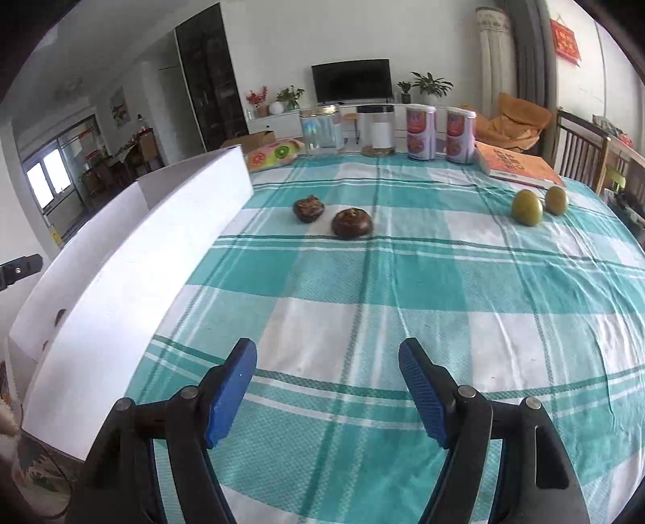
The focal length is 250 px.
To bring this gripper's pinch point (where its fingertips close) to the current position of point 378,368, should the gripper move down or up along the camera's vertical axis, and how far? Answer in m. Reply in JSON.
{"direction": "down", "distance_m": 0.030}

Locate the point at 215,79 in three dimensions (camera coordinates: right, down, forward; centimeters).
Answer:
(-140.6, -249.9, 215.5)

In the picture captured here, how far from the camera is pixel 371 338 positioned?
0.626 feet

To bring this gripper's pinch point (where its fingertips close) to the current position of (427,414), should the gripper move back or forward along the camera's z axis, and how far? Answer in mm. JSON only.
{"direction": "back", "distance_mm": 56}

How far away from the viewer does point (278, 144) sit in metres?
0.523

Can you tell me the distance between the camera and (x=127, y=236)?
0.186m

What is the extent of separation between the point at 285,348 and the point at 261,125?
312.3 centimetres

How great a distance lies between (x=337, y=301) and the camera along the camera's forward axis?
224 mm

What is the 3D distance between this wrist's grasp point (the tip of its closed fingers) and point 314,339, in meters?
0.071

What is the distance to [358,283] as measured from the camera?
23.6 cm

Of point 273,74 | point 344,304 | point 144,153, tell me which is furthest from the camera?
point 144,153

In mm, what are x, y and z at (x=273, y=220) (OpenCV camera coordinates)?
(-76, -82, 347)

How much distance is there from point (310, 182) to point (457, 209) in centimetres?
25.9

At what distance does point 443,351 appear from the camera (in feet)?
0.561

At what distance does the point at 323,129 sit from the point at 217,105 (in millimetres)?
3085

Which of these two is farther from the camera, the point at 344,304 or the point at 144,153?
the point at 144,153

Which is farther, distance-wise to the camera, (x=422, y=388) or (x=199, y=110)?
(x=199, y=110)

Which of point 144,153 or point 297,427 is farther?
point 144,153

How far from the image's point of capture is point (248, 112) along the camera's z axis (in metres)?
2.505

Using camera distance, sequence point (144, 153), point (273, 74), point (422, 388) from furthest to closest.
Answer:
point (144, 153), point (273, 74), point (422, 388)

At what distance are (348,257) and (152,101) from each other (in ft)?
15.357

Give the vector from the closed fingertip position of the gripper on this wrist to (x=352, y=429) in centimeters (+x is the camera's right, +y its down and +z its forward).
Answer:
(1.6, 6.4, 1.3)

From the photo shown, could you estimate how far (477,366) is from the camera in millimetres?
156

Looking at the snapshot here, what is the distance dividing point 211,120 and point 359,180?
334.8cm

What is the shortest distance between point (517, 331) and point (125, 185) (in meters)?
4.901

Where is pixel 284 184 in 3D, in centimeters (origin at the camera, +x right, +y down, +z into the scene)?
(-8.0, -17.6, 44.4)

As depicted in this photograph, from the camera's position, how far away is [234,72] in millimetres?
2075
